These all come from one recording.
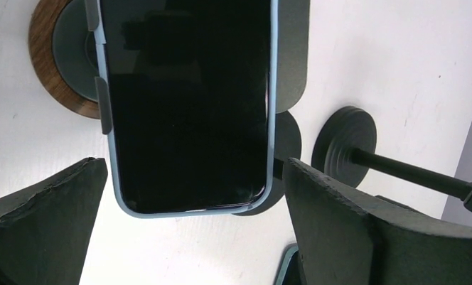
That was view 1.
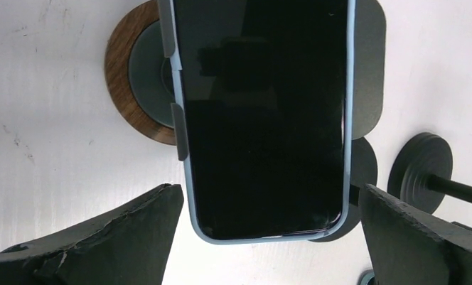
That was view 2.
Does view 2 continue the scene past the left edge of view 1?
yes

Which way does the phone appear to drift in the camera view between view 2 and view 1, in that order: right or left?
left

